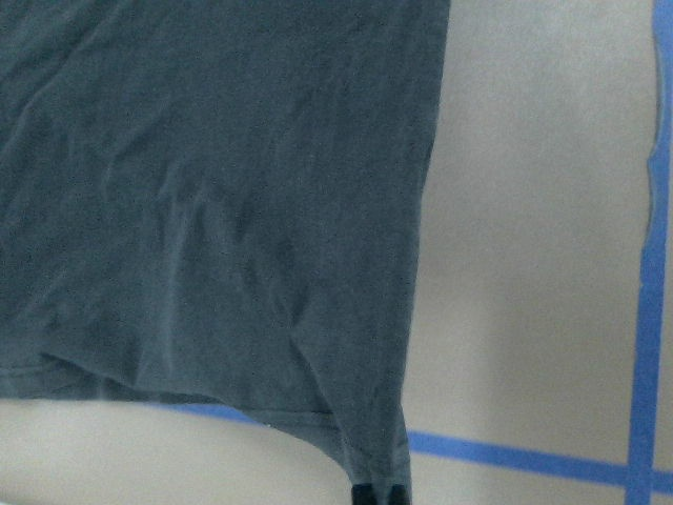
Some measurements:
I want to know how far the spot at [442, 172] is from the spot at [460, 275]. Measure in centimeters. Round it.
5
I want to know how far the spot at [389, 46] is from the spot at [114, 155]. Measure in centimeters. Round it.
16
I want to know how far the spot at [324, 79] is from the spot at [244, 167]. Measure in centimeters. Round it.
6
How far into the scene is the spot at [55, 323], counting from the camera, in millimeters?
268
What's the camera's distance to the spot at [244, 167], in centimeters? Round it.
26
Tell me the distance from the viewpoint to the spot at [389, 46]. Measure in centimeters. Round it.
25
